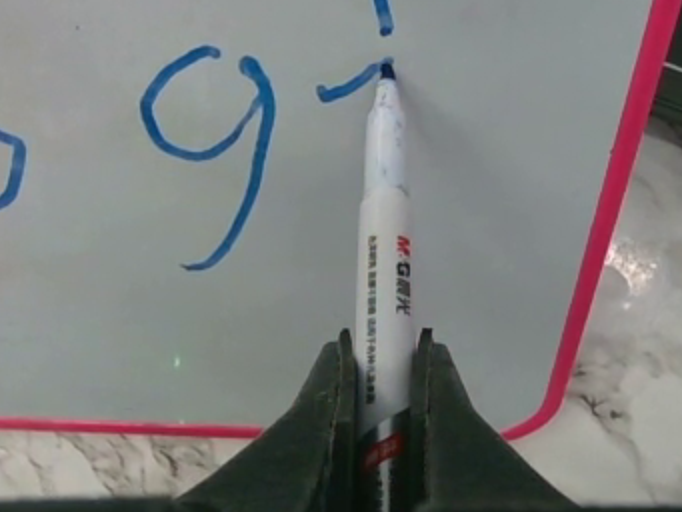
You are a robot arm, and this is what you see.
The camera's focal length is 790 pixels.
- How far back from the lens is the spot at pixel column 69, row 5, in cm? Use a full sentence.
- Looking through the camera, the spot at pixel column 69, row 5 is about 16.9 centimeters away.
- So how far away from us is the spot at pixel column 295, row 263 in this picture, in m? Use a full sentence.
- Seen from the camera, the spot at pixel column 295, row 263 lies at a depth of 0.211 meters.
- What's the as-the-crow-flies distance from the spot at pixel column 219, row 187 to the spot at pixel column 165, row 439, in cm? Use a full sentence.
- As the crow flies, the spot at pixel column 219, row 187 to the spot at pixel column 165, row 439 is 11.7 centimeters.
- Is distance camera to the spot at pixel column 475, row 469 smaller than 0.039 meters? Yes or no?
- No.
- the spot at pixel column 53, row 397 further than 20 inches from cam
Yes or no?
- No.
